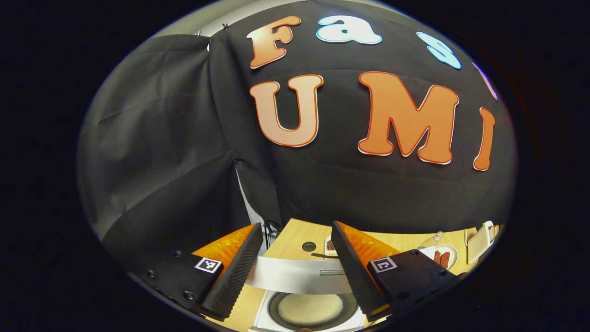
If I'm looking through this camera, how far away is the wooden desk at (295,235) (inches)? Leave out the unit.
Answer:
23.5
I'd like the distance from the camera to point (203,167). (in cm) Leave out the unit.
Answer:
62.0
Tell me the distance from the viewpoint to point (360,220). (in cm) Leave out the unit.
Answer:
58.7
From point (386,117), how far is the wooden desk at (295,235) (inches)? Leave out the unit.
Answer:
24.7
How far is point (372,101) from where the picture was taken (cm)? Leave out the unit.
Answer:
35.6
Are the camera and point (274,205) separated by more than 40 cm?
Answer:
yep
